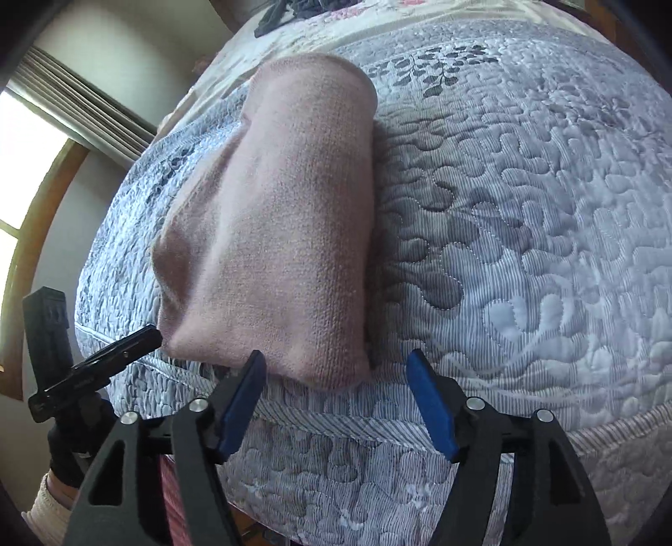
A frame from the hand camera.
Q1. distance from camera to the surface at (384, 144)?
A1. 211 mm

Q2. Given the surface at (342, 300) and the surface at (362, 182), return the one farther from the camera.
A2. the surface at (362, 182)

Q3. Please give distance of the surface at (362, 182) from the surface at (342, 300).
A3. 74 mm

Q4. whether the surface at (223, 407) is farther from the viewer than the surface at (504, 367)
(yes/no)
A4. no

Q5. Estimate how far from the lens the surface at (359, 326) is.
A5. 131 mm

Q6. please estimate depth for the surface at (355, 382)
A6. 127 mm

